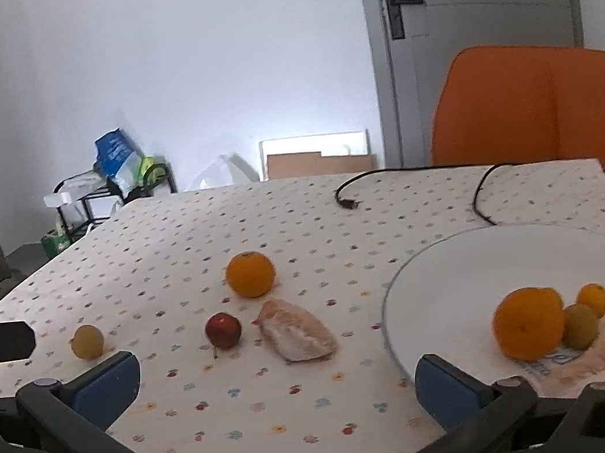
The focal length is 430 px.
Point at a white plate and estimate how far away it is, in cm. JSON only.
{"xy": [448, 270], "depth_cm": 27.7}
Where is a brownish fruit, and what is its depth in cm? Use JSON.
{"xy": [581, 326], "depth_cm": 20.0}
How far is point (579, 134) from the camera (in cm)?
59.7
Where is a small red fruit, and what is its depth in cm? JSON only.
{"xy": [223, 329], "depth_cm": 28.6}
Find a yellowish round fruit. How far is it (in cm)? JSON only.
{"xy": [88, 341], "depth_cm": 30.0}
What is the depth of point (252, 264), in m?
0.338
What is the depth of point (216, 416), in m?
0.236
